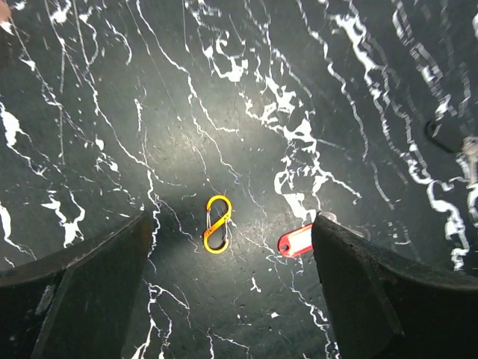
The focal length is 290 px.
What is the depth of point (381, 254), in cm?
8.9
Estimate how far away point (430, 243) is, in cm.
30.4
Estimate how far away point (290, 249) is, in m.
0.27
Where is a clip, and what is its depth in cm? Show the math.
Pixel: (222, 221)
Edge pixels: (214, 253), (220, 195)
Apparent span = sqrt((220 - 214)^2 + (253 - 195)^2) = 58 px
True span ≈ 5.1 cm
Distance = focal length * true span / apparent span = 290 * 5.1 / 58 = 25.5 cm
